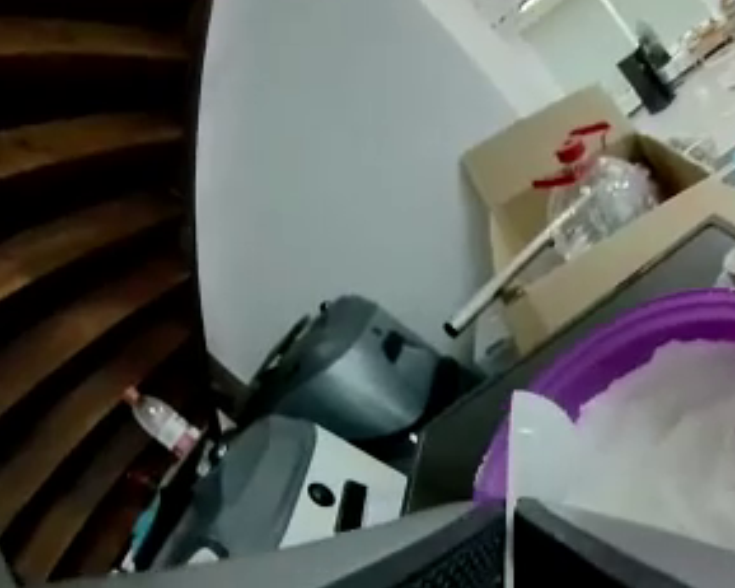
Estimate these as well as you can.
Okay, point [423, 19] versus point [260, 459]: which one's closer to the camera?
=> Point [260, 459]
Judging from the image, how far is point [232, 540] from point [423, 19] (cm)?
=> About 145.9 centimetres
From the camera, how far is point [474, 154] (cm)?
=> About 125.4 centimetres
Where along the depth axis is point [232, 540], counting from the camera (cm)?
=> About 50.3 centimetres
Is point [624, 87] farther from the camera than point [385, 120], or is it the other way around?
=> Point [624, 87]
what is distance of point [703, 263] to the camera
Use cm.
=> About 33.4 centimetres
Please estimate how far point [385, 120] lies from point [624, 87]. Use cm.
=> About 531.8 centimetres
